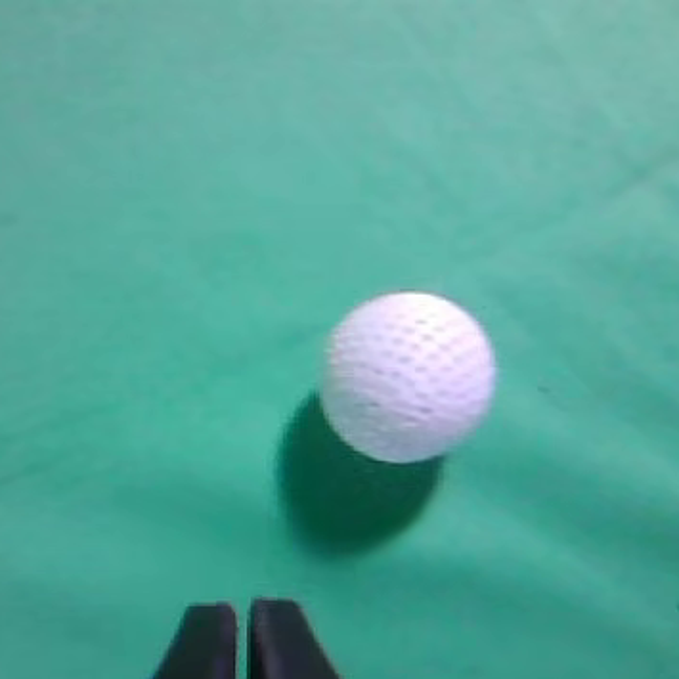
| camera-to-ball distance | 20.2 centimeters |
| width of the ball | 3.7 centimeters |
